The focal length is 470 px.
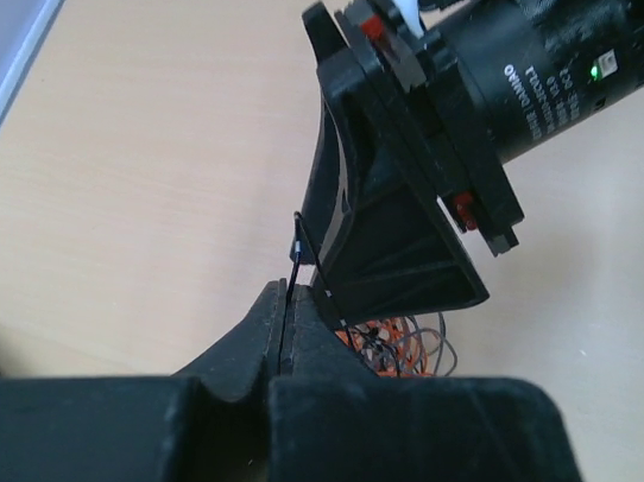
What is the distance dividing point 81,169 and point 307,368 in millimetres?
443

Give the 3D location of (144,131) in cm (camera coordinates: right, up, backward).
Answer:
(-17.2, 10.7, -44.4)

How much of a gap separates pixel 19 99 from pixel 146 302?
30.0 centimetres

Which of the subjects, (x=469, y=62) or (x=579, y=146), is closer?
(x=469, y=62)

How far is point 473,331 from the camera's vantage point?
32.5cm

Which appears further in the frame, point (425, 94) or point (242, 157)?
point (242, 157)

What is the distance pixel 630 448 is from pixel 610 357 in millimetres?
53

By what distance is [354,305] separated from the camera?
19.2 centimetres

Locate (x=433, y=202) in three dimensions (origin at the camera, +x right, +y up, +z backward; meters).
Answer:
(0.036, 0.012, -0.150)

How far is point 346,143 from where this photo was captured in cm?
13.7

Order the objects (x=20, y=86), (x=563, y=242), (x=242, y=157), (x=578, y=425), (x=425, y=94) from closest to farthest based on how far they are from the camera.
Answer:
(x=425, y=94) → (x=578, y=425) → (x=563, y=242) → (x=242, y=157) → (x=20, y=86)

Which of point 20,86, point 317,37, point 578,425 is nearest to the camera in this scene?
point 317,37

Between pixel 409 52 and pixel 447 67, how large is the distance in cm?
1.2

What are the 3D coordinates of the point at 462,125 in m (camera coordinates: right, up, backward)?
(0.042, 0.034, -0.139)

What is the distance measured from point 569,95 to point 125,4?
0.52 metres

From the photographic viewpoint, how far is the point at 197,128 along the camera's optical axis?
0.43 metres

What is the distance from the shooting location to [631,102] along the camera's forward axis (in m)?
0.35

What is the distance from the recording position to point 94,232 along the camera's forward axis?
41.9cm

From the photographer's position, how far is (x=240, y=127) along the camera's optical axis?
421 millimetres

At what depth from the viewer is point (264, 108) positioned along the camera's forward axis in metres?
0.42

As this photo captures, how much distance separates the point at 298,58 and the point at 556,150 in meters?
0.24

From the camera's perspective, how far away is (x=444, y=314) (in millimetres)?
332
